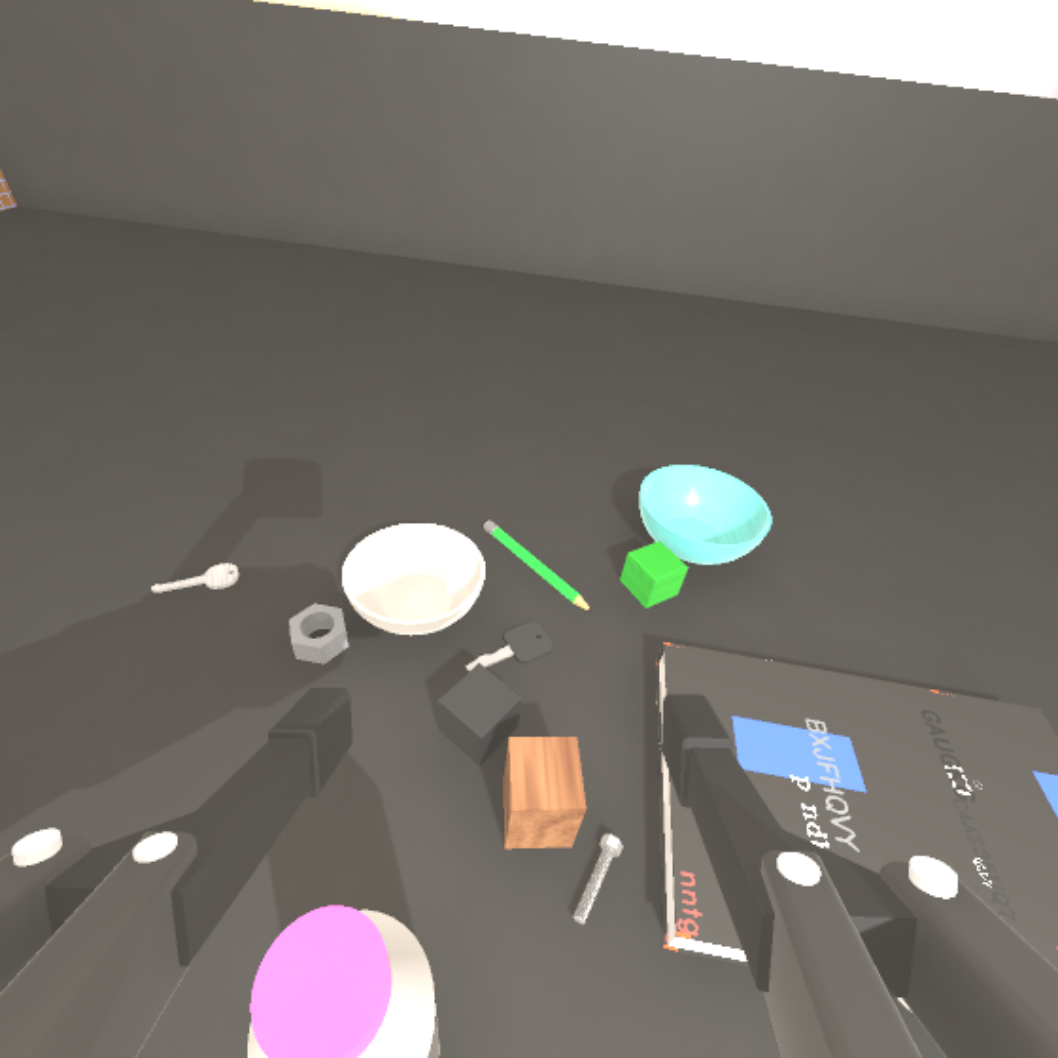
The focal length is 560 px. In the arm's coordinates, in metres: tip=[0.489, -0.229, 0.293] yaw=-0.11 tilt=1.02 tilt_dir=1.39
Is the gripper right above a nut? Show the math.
Nut: at (312, 624)
Spot straight below the gripper: (476, 958)
Gap right in the image ≈ -0.125 m
Gap up in the image ≈ 0.168 m
Image right, in the arm's axes = (cos(yaw), sin(yaw)) = (cos(-0.11), sin(-0.11)) = (0.994, -0.110)
Image up, in the arm's axes = (-sin(yaw), cos(yaw)) = (0.110, 0.994)
Move = gap right · image right + gap up · image up = -0.125 · (0.994, -0.110) + 0.168 · (0.110, 0.994) = (-0.106, 0.181) m
Target = tip + move = (0.489, -0.229) + (-0.106, 0.181) = (0.383, -0.048) m
Length of the move = √((-0.106)² + 0.181²) = 0.210 m
Lined up (within 0.02 m)? 0.210 ≥ 0.02, so no
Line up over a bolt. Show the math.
Bolt: at (596, 879)
Spot straight below the gripper: (476, 958)
Gap right in the image ≈ 0.054 m
Gap up in the image ≈ 0.032 m
Image right, in the arm's axes = (cos(yaw), sin(yaw)) = (cos(-0.11), sin(-0.11)) = (0.994, -0.110)
Image up, in the arm's axes = (-sin(yaw), cos(yaw)) = (0.110, 0.994)
Move = gap right · image right + gap up · image up = 0.054 · (0.994, -0.110) + 0.032 · (0.110, 0.994) = (0.057, 0.026) m
Target = tip + move = (0.489, -0.229) + (0.057, 0.026) = (0.546, -0.203) m
Length of the move = √(0.057² + 0.026²) = 0.063 m
Lined up already (within 0.02 m)? 0.063 ≥ 0.02, so no
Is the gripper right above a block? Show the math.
Block: at (543, 792)
Spot straight below the gripper: (476, 958)
Gap right in the image ≈ 0.023 m
Gap up in the image ≈ 0.054 m
Image right, in the arm's axes = (cos(yaw), sin(yaw)) = (cos(-0.11), sin(-0.11)) = (0.994, -0.110)
Image up, in the arm's axes = (-sin(yaw), cos(yaw)) = (0.110, 0.994)
Move = gap right · image right + gap up · image up = 0.023 · (0.994, -0.110) + 0.054 · (0.110, 0.994) = (0.029, 0.051) m
Target = tip + move = (0.489, -0.229) + (0.029, 0.051) = (0.518, -0.178) m
Length of the move = √(0.029² + 0.051²) = 0.059 m
Lined up (within 0.02 m)? 0.059 ≥ 0.02, so no
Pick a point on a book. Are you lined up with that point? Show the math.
Book: at (868, 786)
Spot straight below the gripper: (476, 958)
Gap right in the image ≈ 0.201 m
Gap up in the image ≈ 0.082 m
Image right, in the arm's axes = (cos(yaw), sin(yaw)) = (cos(-0.11), sin(-0.11)) = (0.994, -0.110)
Image up, in the arm's axes = (-sin(yaw), cos(yaw)) = (0.110, 0.994)
Move = gap right · image right + gap up · image up = 0.201 · (0.994, -0.110) + 0.082 · (0.110, 0.994) = (0.209, 0.059) m
Target = tip + move = (0.489, -0.229) + (0.209, 0.059) = (0.698, -0.170) m
Length of the move = √(0.209² + 0.059²) = 0.217 m
Lined up (within 0.02 m)? 0.217 ≥ 0.02, so no
